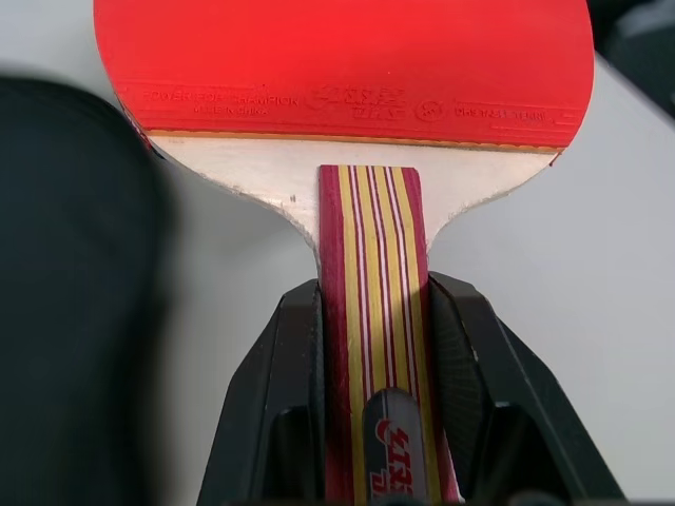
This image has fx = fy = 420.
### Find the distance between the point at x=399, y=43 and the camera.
0.12 m.

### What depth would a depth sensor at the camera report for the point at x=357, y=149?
0.11 m.

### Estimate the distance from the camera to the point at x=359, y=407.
0.08 m.

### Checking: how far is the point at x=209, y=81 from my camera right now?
0.11 m.

